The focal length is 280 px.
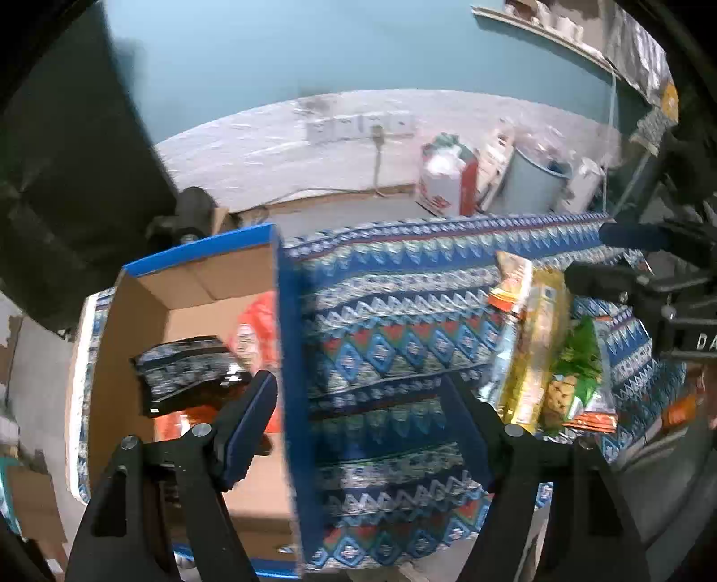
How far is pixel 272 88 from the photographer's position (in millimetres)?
572

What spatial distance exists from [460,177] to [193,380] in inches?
29.87

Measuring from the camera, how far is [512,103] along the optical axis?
0.642 m

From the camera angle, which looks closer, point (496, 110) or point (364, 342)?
point (364, 342)

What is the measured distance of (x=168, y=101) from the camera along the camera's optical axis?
497mm

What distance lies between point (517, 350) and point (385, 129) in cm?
77.2

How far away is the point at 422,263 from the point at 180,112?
820mm

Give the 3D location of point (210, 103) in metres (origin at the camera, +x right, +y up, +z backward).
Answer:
(-0.423, 0.574, -0.555)

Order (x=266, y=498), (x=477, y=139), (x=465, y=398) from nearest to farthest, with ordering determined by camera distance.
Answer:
1. (x=465, y=398)
2. (x=266, y=498)
3. (x=477, y=139)

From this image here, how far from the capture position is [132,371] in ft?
0.804

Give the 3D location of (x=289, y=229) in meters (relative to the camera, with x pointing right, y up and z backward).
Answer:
(-0.232, 0.251, -0.912)

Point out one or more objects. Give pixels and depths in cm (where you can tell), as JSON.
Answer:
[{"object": "blue patterned cloth", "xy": [393, 313], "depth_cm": 30.6}, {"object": "blue cardboard box", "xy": [291, 339]}, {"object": "orange packet", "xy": [255, 331], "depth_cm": 24.8}, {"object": "red-and-white bag", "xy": [448, 178], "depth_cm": 68.3}, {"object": "yellow packet", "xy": [533, 349], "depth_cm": 24.0}, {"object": "pale blue bin", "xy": [533, 183], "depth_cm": 71.6}]

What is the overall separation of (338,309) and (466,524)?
0.275m

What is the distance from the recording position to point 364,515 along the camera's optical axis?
205 mm

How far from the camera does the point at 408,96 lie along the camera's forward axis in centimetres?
64.6

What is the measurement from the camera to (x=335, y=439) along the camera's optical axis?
0.823 ft

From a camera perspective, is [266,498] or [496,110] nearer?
[266,498]

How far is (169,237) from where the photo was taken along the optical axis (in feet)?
2.291
